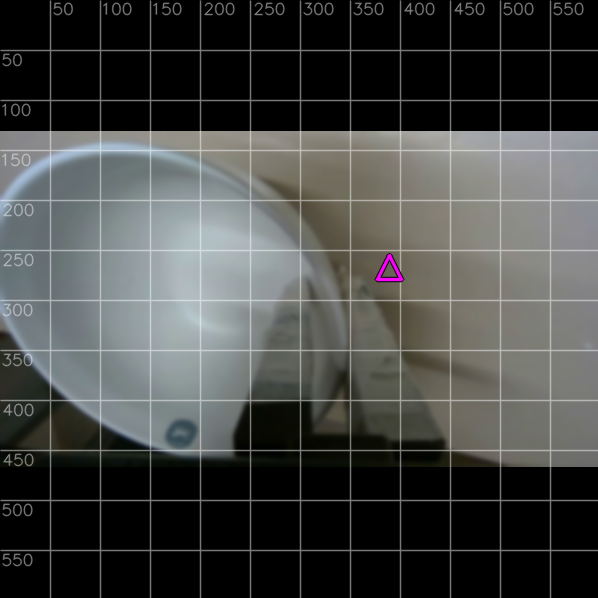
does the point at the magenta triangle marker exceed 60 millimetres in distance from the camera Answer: yes
